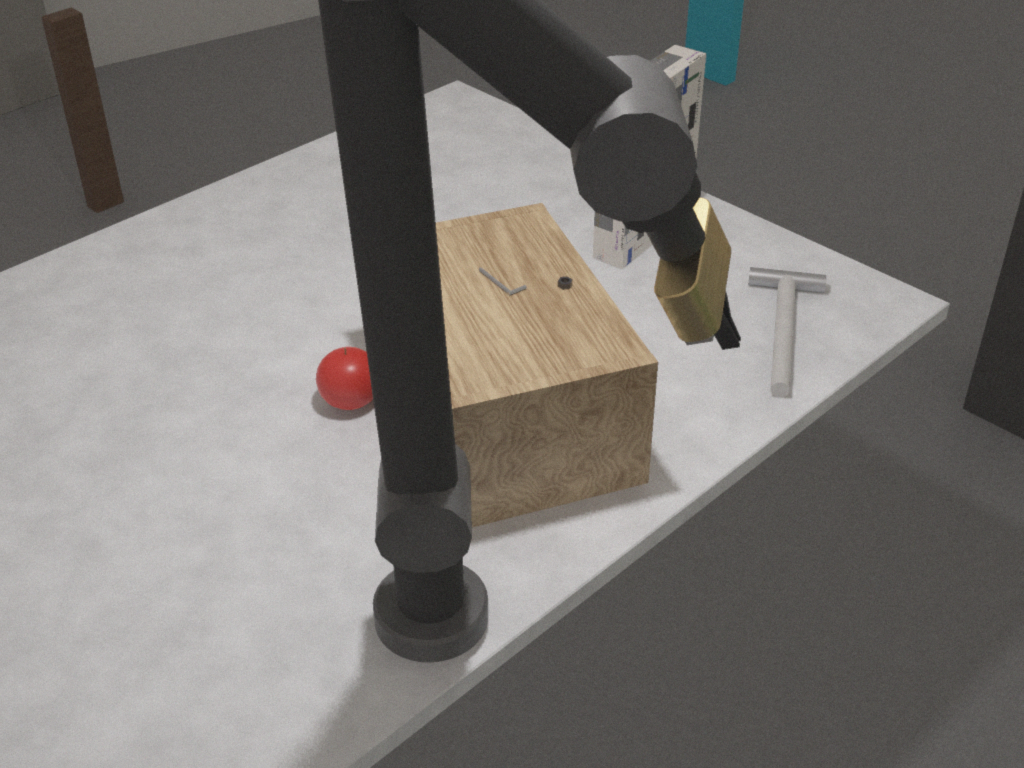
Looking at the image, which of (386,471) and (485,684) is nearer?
(386,471)

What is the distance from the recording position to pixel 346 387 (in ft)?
5.296

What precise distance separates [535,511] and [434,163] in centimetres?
86.5

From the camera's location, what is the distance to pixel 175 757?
1.248 m

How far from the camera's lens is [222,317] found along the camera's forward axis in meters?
1.828

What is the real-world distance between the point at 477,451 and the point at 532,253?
31.4 centimetres

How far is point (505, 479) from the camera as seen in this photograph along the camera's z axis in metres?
1.465

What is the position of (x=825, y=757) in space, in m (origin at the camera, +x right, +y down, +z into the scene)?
(0.534, 0.637, 2.178)

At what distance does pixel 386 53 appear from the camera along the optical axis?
944 millimetres

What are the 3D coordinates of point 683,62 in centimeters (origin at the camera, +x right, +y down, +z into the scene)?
(24.9, -46.6, 185.3)

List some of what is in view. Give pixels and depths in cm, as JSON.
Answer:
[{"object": "hammer", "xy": [784, 316], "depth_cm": 177.9}]

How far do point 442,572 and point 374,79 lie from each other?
0.539 meters

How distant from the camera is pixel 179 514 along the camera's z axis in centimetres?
151.3

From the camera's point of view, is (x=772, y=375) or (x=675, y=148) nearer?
(x=675, y=148)

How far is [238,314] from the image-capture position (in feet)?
6.017

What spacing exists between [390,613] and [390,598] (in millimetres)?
21

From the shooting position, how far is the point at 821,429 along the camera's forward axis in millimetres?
2851

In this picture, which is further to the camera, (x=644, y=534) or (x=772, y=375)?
(x=772, y=375)
